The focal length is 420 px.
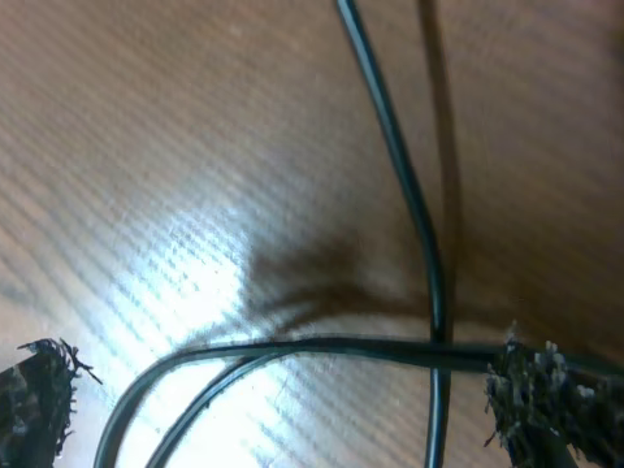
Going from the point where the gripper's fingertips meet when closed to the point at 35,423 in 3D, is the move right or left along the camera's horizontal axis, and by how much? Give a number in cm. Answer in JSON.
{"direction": "left", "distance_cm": 4.4}

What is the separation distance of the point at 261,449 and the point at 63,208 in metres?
0.116

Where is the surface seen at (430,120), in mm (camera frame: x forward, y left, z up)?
(130, -35, 34)

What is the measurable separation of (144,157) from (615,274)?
151 mm

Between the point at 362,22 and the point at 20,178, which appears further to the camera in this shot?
the point at 20,178

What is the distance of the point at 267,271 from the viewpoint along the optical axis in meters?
0.142

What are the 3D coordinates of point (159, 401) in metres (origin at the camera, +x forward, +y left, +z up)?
(0.152, 0.057, -0.062)

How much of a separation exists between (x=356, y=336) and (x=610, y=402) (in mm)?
75

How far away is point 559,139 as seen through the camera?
0.125 m

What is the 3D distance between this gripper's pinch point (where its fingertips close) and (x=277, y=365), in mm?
50

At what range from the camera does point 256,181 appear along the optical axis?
0.140 m

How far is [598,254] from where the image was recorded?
12.6cm

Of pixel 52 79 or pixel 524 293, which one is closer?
pixel 524 293

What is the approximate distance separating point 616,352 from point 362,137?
0.310ft

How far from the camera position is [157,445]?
0.153 metres

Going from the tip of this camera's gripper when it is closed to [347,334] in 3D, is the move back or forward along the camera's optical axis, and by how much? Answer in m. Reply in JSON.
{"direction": "forward", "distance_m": 0.044}

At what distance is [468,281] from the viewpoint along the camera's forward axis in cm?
13.2

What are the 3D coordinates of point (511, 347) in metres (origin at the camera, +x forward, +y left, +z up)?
(0.129, -0.058, -0.033)

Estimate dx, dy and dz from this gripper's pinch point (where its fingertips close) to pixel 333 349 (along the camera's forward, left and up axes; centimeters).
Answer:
(4.5, -1.6, -0.3)

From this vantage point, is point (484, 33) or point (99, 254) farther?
point (99, 254)

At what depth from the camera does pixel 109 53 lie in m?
0.146

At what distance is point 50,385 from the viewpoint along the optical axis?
3.19 inches

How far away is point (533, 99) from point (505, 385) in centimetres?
8.0

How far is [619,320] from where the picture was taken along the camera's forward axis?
4.95 inches
